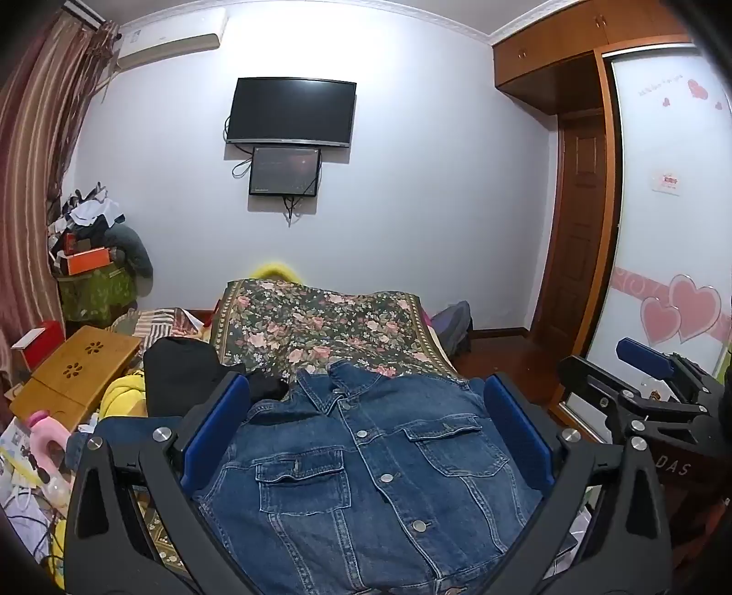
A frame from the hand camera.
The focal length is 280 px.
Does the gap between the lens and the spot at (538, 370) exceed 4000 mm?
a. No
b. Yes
a
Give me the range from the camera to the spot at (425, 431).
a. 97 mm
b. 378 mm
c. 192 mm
b
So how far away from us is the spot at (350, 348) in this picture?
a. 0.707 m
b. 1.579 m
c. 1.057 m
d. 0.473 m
a
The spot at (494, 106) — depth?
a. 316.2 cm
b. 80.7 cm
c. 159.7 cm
c
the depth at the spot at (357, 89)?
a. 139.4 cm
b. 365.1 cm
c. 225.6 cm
a
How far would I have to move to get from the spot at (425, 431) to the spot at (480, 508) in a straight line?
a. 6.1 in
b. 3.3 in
a
